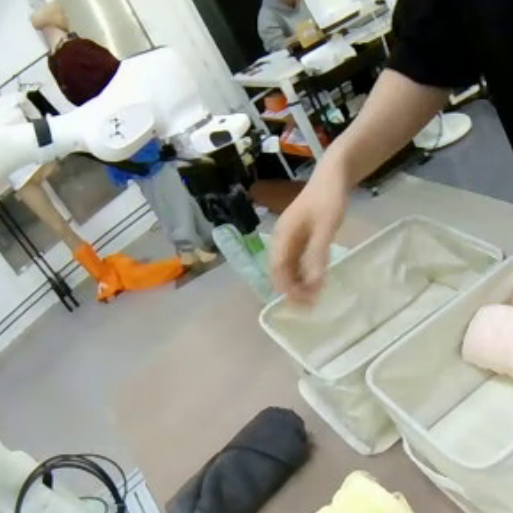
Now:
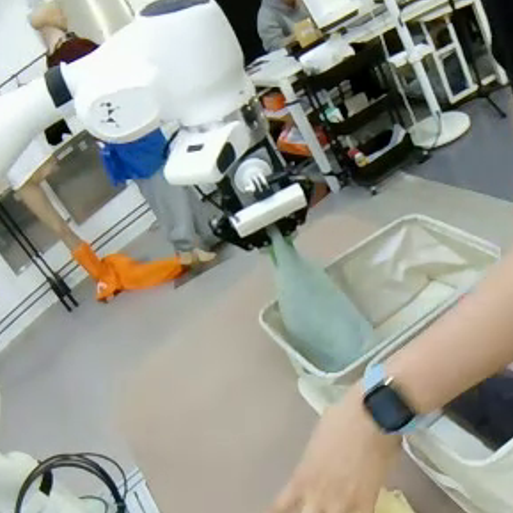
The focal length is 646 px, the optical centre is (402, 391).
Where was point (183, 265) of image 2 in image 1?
[184, 265]
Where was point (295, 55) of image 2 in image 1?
[296, 56]
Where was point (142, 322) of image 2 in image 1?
[143, 322]
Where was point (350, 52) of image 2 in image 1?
[352, 53]
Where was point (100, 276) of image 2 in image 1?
[101, 276]
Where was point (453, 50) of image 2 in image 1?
hidden
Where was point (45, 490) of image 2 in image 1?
[45, 491]
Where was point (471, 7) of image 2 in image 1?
hidden
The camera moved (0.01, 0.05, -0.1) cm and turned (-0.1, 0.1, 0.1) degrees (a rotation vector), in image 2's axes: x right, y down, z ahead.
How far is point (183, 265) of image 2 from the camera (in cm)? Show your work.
Match in image 1: (184, 265)
Lens distortion: too large to triangulate
Depth ≈ 346.4 cm
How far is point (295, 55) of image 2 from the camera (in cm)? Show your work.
Match in image 1: (296, 56)
Lens distortion: too large to triangulate
Depth ≈ 306.2 cm
